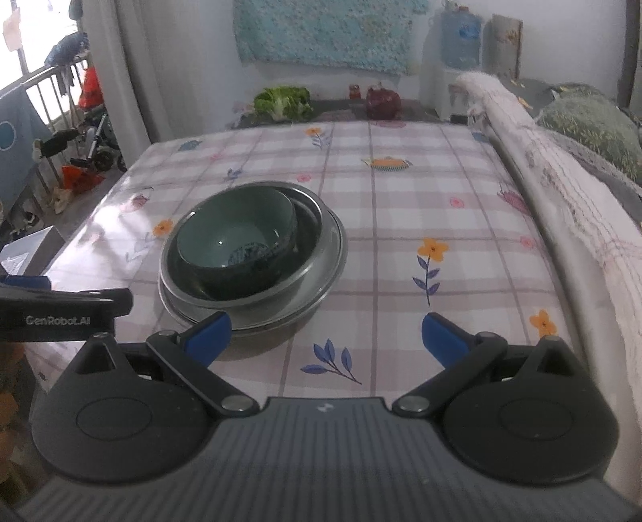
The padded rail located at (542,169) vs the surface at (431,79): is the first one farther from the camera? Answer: no
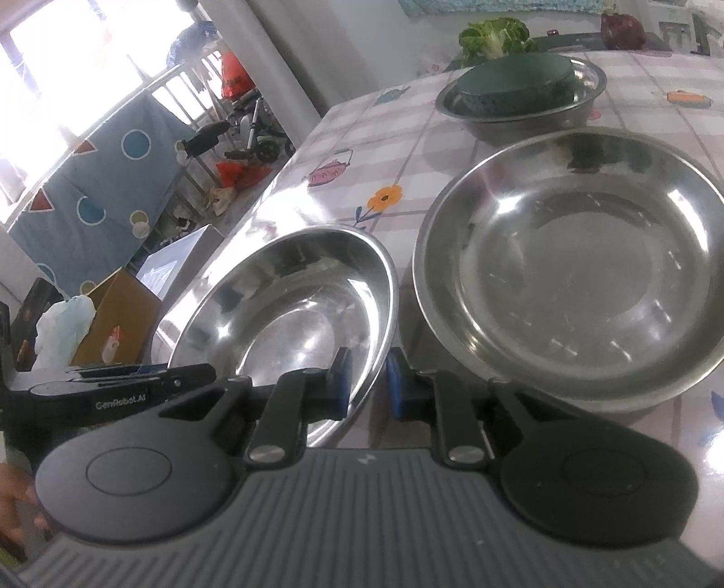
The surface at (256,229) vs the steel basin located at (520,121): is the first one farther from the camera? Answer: yes
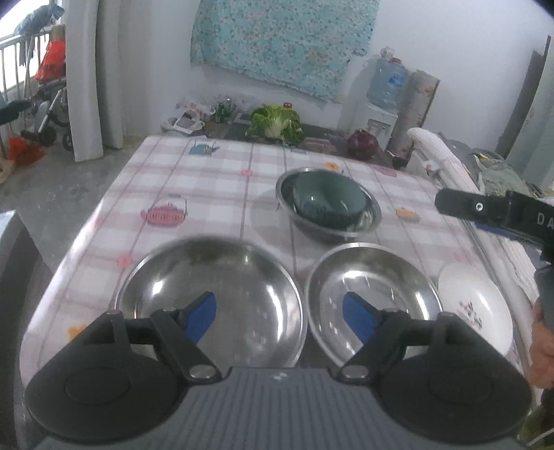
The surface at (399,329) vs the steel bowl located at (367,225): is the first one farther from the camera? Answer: no
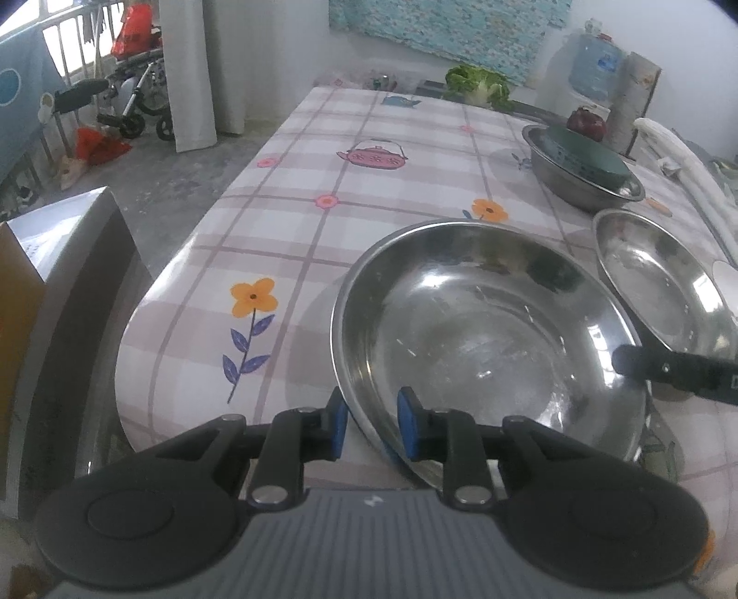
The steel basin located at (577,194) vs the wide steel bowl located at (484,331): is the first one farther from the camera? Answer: yes
